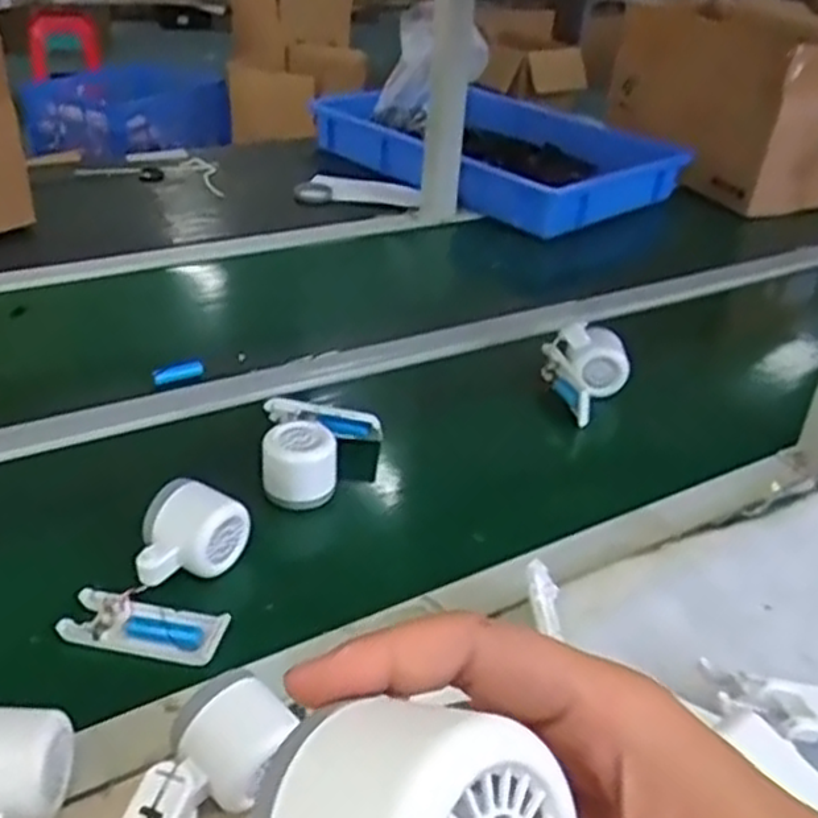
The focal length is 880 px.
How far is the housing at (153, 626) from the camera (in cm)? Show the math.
Endpoints: (60, 619), (217, 650)
True size ≈ 10.6 cm
Size in the image = √((217 − 60)² + (650 − 619)²) = 160 px
Depth = focal length × true size / size in the image = 880 × 10.6 / 160 = 58.3 cm
